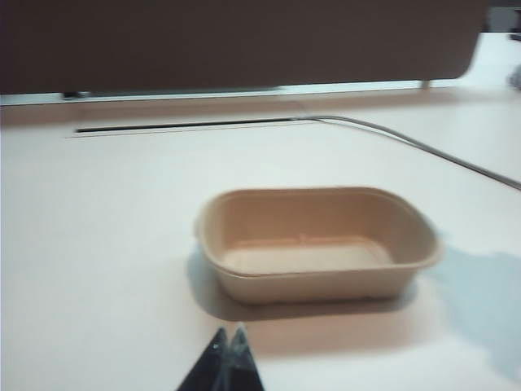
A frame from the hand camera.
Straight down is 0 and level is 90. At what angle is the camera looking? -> 58°
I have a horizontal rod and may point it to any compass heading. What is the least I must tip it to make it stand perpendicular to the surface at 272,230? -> 15°
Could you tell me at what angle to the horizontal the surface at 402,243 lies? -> 76°
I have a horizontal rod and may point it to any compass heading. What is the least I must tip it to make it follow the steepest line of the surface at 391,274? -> 75°
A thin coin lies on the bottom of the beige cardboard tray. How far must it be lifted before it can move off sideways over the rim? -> 2 inches
